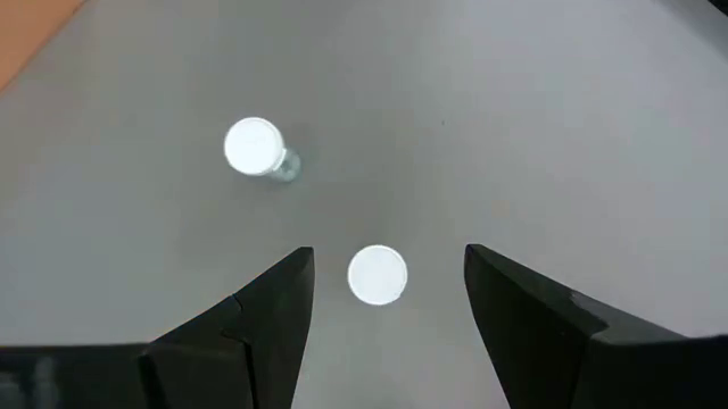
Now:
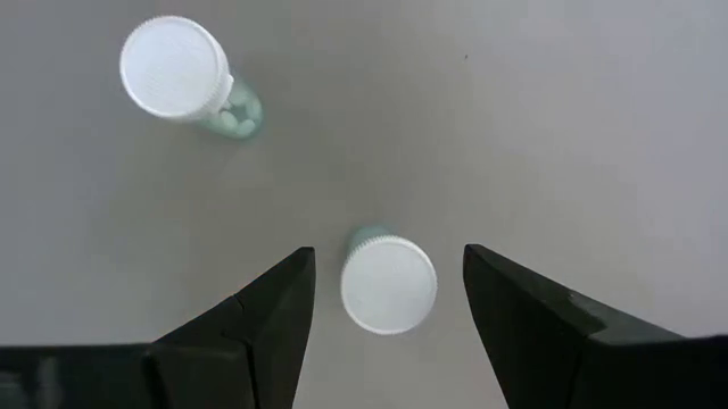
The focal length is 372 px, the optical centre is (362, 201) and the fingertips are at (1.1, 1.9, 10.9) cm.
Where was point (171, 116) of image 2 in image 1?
[252, 173]
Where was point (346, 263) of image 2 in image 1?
[352, 260]
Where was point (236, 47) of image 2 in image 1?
[285, 120]
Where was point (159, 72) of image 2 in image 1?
[246, 150]
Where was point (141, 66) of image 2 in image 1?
[236, 147]
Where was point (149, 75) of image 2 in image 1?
[240, 152]
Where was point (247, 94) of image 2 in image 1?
[290, 153]
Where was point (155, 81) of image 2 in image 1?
[243, 155]
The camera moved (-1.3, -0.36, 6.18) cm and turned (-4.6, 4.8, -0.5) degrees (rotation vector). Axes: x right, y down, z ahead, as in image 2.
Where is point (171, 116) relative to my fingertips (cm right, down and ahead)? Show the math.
Same point in image 1: (252, 173)
Lens distortion: small
Corrected for the turn = (252, 173) rotated by (4.6, -4.8, 0.5) degrees = (216, 140)
Parallax in x = 216 − 171 = 45 px
Pixels from centre = 216 − 362 = -146 px
Depth = (focal length × move right − pixels from centre × move ahead) / parallax = (372 × (-1.3) − (-146) × 6.18) / 45 = (-483.6 − (-902.28)) / 45 = 418.68 / 45 = 9.3 cm
Right of the camera = (x − centre x) × depth / focal length = (171 − 362) × 9.3 / 372 = -4.8 cm
Down from the camera = (y − centre y) × depth / focal length = (116 − 201) × 9.3 / 372 = -2.1 cm
From the fingertips = (right, down, depth) − fingertips = (-4.8, -2.1, 9.3) − (1.1, 1.9, 10.9) = (-5.9, -4.0, -1.6) cm
Between the fingers? no
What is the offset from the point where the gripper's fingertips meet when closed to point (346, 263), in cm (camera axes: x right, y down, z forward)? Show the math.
Same point in image 1: (352, 260)
Lens distortion: small
Corrected for the turn = (352, 260) rotated by (4.6, -4.8, 0.5) degrees = (321, 230)
Parallax in y = 230 − 263 = -33 px
Pixels from centre = 230 − 201 = 29 px
Depth = (focal length × move down − pixels from centre × move ahead) / parallax = (372 × (-0.36) − 29 × 6.18) / (-33) = (-133.92 − 179.22) / (-33) = -313.14 / (-33) = 9.5 cm
Right of the camera = (x − centre x) × depth / focal length = (346 − 362) × 9.5 / 372 = -0.4 cm
Down from the camera = (y − centre y) × depth / focal length = (263 − 201) × 9.5 / 372 = 1.6 cm
From the fingertips = (right, down, depth) − fingertips = (-0.4, 1.6, 9.5) − (1.1, 1.9, 10.9) = (-1.5, -0.3, -1.4) cm
Between the fingers? yes
